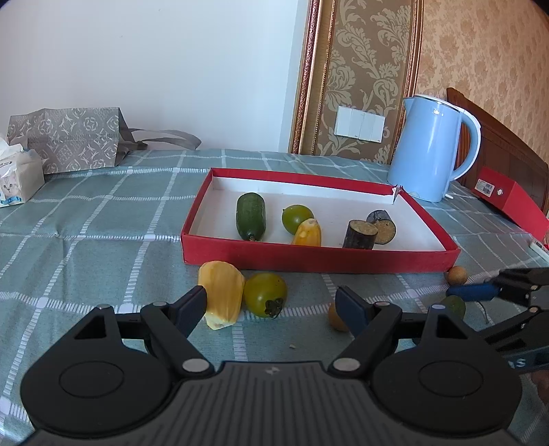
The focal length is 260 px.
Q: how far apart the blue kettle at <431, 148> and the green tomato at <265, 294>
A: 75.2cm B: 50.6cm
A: B
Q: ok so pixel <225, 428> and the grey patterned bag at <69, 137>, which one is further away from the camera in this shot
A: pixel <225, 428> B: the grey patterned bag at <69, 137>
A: B
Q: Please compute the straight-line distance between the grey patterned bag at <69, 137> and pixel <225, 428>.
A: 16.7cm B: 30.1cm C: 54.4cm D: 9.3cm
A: C
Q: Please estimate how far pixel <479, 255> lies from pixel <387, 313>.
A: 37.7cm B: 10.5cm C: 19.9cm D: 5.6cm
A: A
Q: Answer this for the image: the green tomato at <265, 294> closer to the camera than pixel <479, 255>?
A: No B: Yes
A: B
